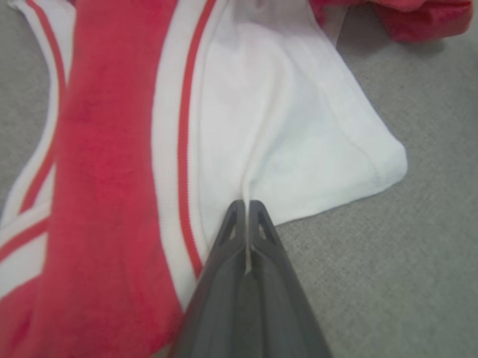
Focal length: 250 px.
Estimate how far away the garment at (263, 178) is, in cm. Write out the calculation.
True span ≈ 15.9 cm
Opposite edges: (18, 178), (402, 178)
Span in pixels = 402 - 18 = 384 px
Depth = focal length · true span / span in pixels = 250 · 15.9 / 384 = 10.4 cm
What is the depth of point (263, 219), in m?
0.09
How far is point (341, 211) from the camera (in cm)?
10.7
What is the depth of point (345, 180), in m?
0.11
